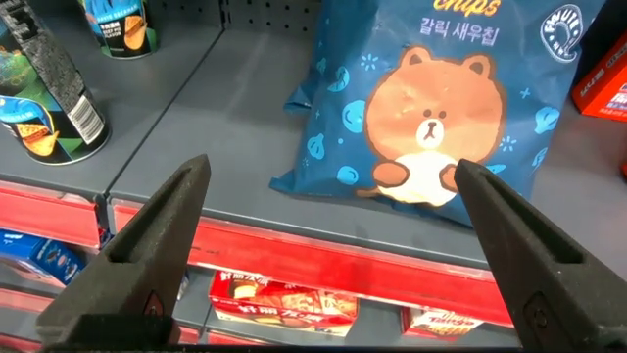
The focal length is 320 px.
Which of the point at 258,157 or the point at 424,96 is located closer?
the point at 424,96

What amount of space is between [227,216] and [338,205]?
0.290 ft

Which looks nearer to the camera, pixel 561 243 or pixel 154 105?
pixel 561 243

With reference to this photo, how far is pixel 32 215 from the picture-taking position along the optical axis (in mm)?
262

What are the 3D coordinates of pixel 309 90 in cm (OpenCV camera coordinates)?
(-0.3, -8.8, 32.4)

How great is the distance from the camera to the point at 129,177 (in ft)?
0.879

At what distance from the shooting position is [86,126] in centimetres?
26.2

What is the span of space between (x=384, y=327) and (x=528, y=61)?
0.559 meters

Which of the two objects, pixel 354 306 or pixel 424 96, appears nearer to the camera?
pixel 424 96

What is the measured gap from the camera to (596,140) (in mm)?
337

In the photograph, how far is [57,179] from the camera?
0.263 m

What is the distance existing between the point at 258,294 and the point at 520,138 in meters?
0.448

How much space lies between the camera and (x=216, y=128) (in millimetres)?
312

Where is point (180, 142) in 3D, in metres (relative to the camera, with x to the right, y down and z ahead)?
(-0.123, -0.032, 0.298)

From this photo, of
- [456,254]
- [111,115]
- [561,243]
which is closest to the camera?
[561,243]

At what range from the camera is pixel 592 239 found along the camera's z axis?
0.262 m

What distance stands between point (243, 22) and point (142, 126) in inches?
8.43

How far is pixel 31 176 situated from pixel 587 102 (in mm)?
559

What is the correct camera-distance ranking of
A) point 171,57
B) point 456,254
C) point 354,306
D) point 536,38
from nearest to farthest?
1. point 536,38
2. point 456,254
3. point 171,57
4. point 354,306

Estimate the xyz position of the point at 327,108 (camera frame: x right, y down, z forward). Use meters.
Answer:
(0.011, -0.046, 0.214)

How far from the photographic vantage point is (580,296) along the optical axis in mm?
65

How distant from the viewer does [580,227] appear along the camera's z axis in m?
0.268

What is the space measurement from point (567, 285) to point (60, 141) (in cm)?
32.1
